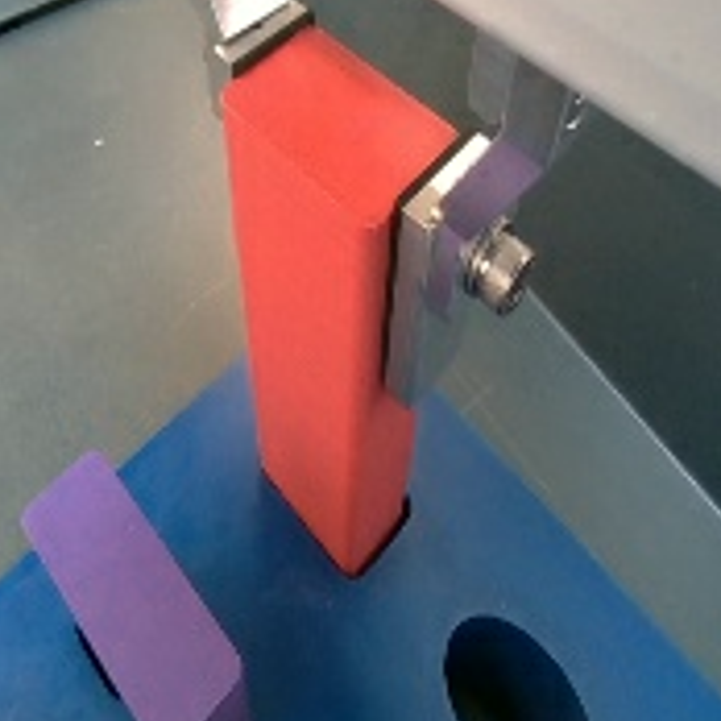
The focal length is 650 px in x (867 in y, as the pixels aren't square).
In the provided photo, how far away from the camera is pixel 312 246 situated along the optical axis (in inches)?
4.93

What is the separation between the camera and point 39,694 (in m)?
0.164

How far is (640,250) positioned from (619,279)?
0.013m

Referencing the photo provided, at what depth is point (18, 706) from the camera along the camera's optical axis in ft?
0.530

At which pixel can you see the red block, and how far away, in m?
[333,337], 0.134 m

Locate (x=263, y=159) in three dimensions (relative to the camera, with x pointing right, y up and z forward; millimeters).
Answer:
(-19, 29, 125)

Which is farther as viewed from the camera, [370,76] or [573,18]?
[370,76]

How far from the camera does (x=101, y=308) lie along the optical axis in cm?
28.9

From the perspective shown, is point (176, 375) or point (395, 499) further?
point (176, 375)

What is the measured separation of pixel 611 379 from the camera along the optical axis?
30.0 centimetres

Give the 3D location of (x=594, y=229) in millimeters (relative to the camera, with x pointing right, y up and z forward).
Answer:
(101, 42, 291)

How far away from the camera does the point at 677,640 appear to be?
0.246 meters

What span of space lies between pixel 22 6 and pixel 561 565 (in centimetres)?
37.7

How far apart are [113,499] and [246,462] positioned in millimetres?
69

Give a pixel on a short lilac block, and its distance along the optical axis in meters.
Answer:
(147, 627), 0.125 meters

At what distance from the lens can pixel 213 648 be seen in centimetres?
12.5

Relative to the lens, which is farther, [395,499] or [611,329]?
[611,329]

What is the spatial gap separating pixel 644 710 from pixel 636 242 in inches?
5.93

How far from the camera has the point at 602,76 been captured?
75mm
